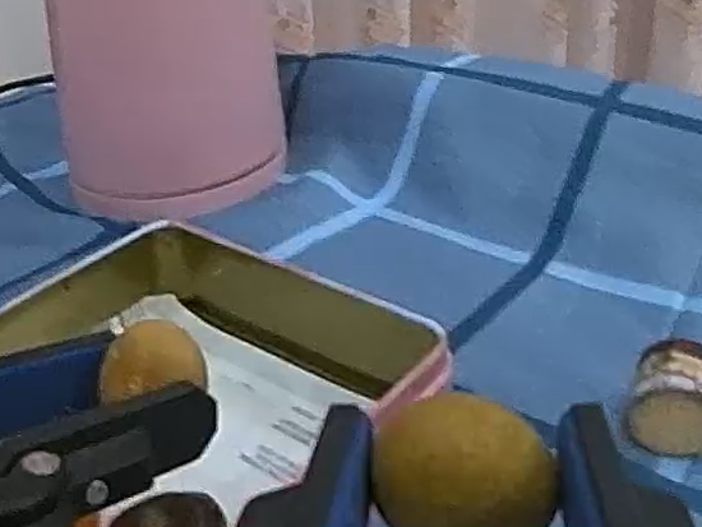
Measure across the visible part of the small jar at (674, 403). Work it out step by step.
Real size ≈ 4.3 cm
Edge pixels: (668, 456), (682, 338)
Apparent size = √((682 - 668)² + (456 - 338)²) = 119 px
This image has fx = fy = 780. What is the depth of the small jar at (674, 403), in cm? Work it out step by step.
Depth = focal length × real size / apparent size = 780 × 4.3 / 119 = 28.2 cm
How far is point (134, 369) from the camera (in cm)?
16.0
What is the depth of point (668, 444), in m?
0.265
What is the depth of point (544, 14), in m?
1.276
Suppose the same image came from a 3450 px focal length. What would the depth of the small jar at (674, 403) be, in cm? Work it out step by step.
Depth = focal length × real size / apparent size = 3450 × 4.3 / 119 = 124.7 cm
